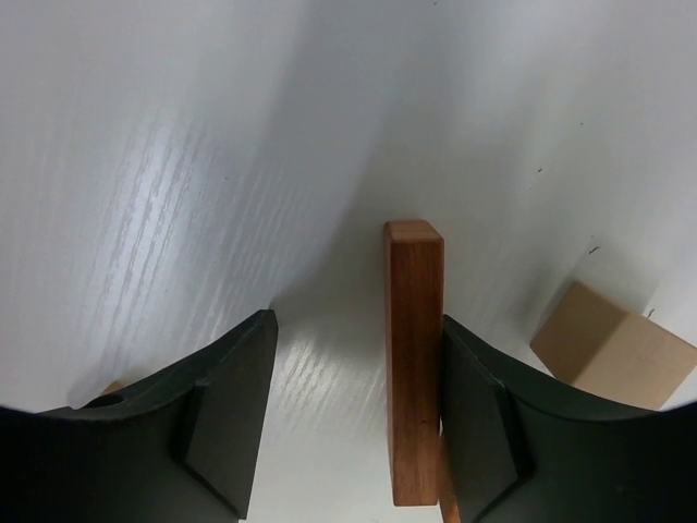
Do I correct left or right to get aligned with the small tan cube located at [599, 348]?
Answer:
Right
